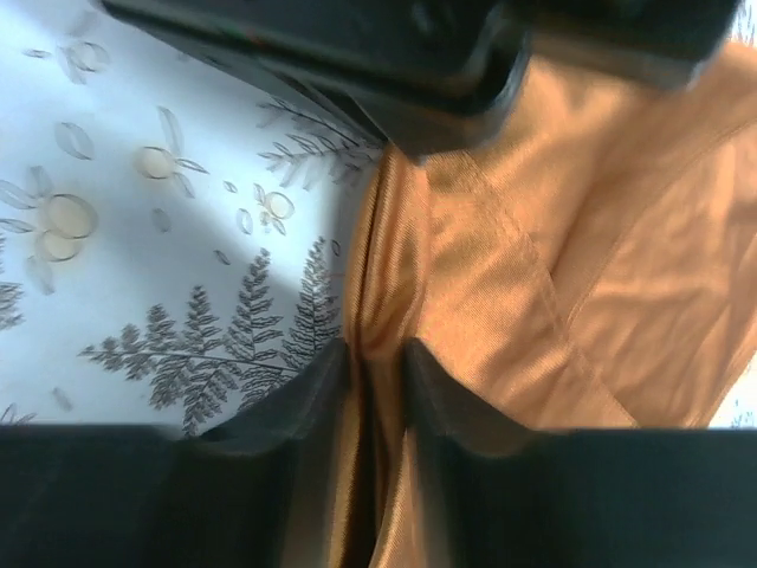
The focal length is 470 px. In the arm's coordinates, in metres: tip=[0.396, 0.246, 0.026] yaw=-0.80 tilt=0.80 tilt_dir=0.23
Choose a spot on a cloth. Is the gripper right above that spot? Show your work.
Cloth: pixel (569, 260)
Spot straight below the gripper: (373, 348)
Error right in the image ≈ 0.102 m
Error up in the image ≈ 0.020 m
Image right, in the arm's axes = (cos(yaw), sin(yaw)) = (cos(-0.80), sin(-0.80)) = (0.697, -0.717)
Image up, in the arm's axes = (-sin(yaw), cos(yaw)) = (0.717, 0.697)
Move = error right · image right + error up · image up = 0.102 · (0.697, -0.717) + 0.020 · (0.717, 0.697) = (0.085, -0.059) m
Goal = tip + move = (0.396, 0.246) + (0.085, -0.059) = (0.481, 0.187) m
Length of the move = √(0.085² + (-0.059)²) = 0.103 m
Lined up (within 0.02 m)? 0.103 ≥ 0.02, so no
